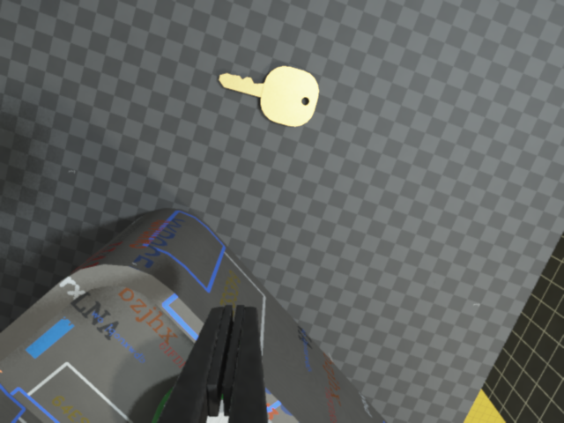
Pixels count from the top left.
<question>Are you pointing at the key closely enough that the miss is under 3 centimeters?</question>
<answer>No.</answer>
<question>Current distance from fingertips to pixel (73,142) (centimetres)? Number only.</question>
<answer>15.1</answer>
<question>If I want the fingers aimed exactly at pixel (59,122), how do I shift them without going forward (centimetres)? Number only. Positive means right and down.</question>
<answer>-9.4, -3.7</answer>
